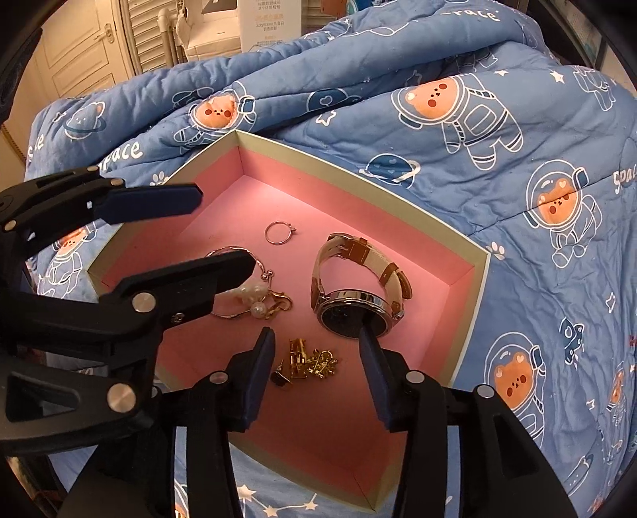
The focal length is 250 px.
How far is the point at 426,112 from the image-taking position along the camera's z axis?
0.152 metres

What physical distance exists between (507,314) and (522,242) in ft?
0.233

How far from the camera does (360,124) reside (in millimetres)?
187

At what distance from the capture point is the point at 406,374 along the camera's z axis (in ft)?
0.242

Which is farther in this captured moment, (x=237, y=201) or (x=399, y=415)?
(x=237, y=201)

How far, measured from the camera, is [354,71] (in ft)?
0.523

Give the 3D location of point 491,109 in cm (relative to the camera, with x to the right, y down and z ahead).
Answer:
(13.2, -12.1, 12.0)

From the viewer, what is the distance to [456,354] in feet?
0.319

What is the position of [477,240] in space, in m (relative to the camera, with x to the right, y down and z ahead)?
(0.138, -0.025, 0.180)

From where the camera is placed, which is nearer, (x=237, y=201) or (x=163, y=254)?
(x=163, y=254)

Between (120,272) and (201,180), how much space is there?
0.089 m

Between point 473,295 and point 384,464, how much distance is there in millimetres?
99

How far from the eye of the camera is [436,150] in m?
0.172

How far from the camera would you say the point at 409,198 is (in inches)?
7.71

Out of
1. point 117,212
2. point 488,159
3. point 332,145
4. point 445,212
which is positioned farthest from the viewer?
point 332,145

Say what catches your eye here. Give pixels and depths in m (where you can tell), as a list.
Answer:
- gold trinket [315, 362]: 0.131 m
- pale door [80, 52]
- shallow pink-lined box [474, 287]: 0.116 m
- cream-strapped watch [354, 287]
- small ring [281, 232]
- pearl bracelet [255, 305]

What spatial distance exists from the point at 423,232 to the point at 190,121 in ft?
0.744

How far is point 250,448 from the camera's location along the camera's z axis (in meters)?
0.073
